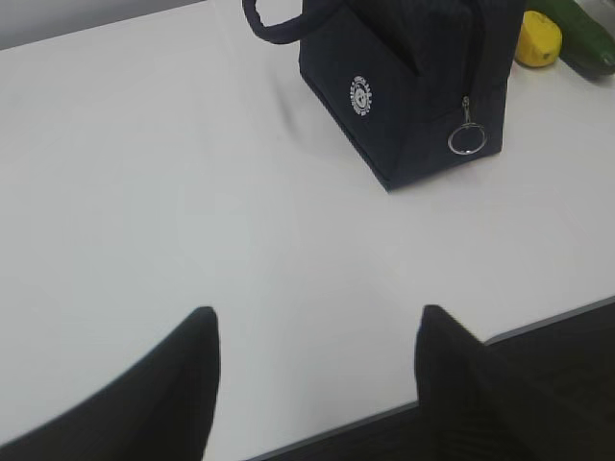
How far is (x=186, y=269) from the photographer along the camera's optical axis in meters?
0.411

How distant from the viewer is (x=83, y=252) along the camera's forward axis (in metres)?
0.434

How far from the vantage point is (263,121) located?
485 millimetres

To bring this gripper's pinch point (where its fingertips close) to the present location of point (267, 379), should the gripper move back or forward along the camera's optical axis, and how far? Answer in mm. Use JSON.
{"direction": "forward", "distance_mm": 235}

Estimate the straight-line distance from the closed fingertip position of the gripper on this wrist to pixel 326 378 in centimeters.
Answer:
24.7

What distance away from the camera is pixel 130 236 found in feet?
1.431

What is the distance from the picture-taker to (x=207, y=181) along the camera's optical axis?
0.457m

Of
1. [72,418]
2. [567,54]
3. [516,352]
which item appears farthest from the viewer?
[567,54]

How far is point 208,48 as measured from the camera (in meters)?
0.552

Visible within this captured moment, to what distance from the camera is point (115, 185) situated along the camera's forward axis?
1.538ft

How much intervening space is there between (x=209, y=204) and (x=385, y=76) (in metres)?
0.197

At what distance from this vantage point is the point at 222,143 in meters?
0.478

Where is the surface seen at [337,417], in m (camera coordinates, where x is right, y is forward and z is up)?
(0.021, 0.336, -0.143)

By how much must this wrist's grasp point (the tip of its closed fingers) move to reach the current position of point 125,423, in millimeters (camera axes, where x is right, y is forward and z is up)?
(-29, -49, 1)

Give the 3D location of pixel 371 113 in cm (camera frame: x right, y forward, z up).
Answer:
(5.5, 40.6, 8.7)

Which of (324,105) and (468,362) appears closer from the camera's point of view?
(468,362)

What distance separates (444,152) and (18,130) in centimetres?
45.4

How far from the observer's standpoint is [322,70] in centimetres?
46.0

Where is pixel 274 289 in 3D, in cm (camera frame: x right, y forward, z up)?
(-2.7, 39.1, -6.2)

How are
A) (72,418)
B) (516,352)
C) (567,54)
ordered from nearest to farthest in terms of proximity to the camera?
1. (72,418)
2. (516,352)
3. (567,54)

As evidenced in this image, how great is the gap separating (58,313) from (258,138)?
23.9 centimetres

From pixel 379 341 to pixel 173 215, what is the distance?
219 mm

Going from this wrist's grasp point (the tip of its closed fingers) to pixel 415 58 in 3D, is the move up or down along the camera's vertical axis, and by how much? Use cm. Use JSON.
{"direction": "up", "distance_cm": 14.0}

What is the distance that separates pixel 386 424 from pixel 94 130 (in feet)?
1.348

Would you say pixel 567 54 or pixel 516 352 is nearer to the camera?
pixel 516 352

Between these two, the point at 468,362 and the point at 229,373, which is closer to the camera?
the point at 468,362

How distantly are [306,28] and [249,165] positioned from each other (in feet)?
0.458
